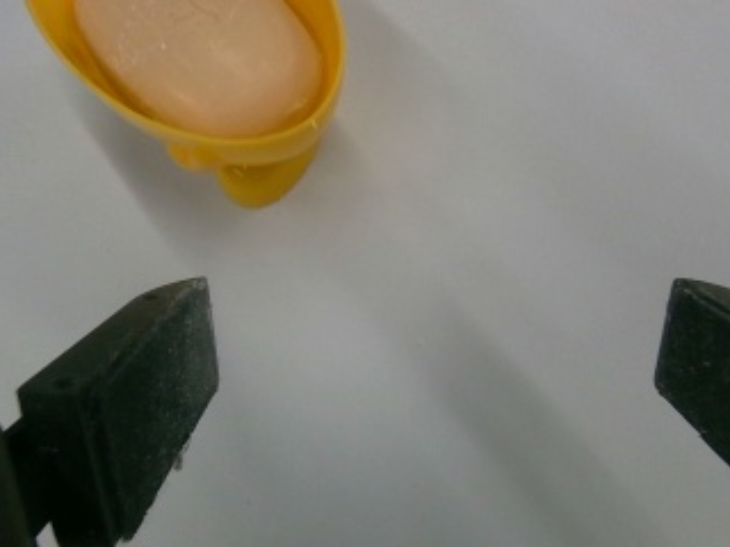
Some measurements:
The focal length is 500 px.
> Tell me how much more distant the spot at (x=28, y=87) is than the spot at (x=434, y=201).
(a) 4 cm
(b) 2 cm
a
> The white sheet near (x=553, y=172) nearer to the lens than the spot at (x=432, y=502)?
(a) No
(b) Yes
a
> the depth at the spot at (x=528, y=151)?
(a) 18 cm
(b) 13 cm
a
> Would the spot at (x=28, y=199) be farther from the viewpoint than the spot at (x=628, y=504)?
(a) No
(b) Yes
b
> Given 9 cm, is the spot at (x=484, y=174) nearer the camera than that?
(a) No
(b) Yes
a
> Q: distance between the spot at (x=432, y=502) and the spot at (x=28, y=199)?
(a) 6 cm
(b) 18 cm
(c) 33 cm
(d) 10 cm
b
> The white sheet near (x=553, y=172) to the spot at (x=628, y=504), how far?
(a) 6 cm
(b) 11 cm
b
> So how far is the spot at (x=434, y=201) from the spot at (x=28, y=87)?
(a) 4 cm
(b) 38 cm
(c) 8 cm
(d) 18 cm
d
